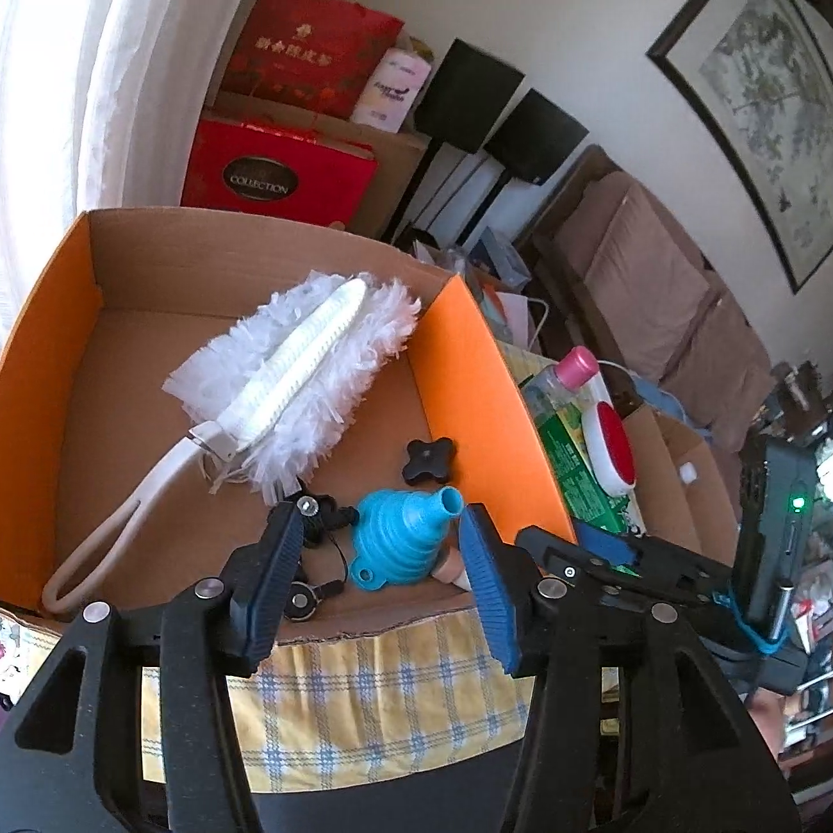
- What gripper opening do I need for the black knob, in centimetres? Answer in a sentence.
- That'd be about 3.7 centimeters.
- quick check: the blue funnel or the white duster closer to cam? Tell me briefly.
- Closer: the blue funnel
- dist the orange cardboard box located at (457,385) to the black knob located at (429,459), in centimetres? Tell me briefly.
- ~6.3 centimeters
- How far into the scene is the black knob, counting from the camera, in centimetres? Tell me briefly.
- Somewhere near 28.5 centimeters.
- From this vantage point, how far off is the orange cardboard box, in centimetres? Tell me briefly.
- 30.5 centimeters from the camera.
